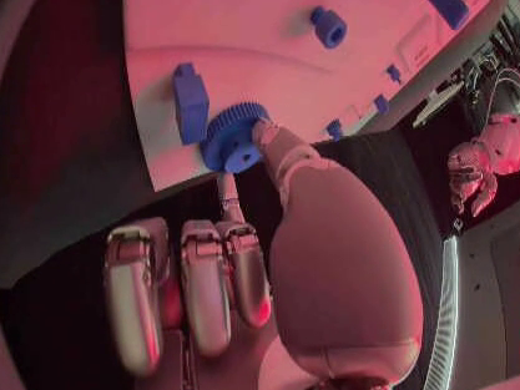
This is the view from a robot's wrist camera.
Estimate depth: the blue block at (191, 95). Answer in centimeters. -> About 5.9 centimeters
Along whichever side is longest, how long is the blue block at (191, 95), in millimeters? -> About 31 millimeters
